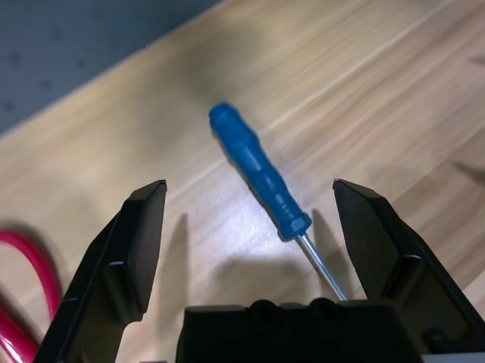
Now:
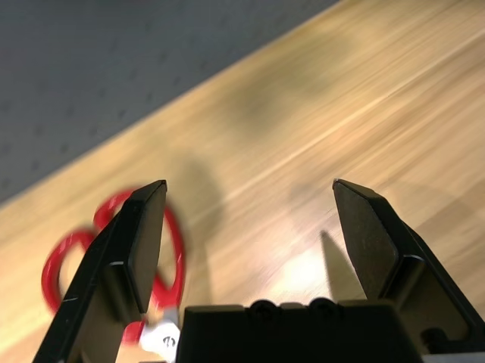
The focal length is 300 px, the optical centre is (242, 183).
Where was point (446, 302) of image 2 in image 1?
on the gripper
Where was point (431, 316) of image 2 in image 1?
on the gripper
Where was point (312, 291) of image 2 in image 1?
hidden
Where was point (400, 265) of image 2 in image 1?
on the gripper
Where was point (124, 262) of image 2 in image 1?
on the gripper
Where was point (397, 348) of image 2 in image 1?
on the gripper
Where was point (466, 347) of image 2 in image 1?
on the gripper
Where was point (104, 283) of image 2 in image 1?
on the gripper
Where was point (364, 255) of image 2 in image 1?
on the gripper
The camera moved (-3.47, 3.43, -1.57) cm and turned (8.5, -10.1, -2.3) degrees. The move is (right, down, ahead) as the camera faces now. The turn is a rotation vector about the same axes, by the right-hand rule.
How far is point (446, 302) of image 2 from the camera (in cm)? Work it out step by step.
In image 1: it moves with the camera, so can't triangulate
Estimated depth: about 7.1 cm
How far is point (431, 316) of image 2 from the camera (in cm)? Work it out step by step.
In image 1: it moves with the camera, so can't triangulate
Estimated depth: about 7.6 cm
